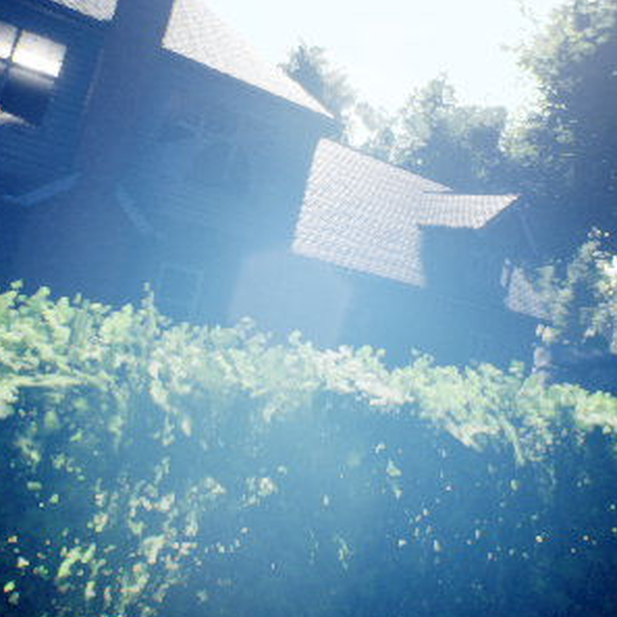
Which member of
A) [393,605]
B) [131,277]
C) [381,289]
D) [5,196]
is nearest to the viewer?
[393,605]

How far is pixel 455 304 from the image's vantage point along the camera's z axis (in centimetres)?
1986

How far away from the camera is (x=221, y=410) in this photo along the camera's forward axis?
490 cm

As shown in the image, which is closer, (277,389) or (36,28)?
(277,389)

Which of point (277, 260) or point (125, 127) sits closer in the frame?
point (125, 127)

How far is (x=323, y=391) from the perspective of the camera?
17.5ft

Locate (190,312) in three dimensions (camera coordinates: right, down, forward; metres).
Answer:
(-2.62, -0.01, 15.29)

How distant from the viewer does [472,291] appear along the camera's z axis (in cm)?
2024

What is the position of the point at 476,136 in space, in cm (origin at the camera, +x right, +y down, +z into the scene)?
(1686, -1727, 6374)

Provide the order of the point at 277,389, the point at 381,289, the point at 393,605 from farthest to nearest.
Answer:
1. the point at 381,289
2. the point at 393,605
3. the point at 277,389

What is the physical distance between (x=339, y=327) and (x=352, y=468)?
12467 mm

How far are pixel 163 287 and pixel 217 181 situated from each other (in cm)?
915

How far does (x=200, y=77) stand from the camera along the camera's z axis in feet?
47.1

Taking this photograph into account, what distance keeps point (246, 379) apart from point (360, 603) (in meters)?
1.95

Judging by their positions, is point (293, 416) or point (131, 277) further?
point (131, 277)

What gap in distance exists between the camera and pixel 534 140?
5704cm

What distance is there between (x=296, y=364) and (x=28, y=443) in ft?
6.11

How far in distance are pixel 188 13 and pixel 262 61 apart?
219 cm

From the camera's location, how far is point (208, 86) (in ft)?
47.6

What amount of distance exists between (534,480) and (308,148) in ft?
36.9

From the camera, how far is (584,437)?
7.45m

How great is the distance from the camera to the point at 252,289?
16023 millimetres

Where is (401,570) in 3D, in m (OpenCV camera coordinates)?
(0.84, 2.21, 6.35)
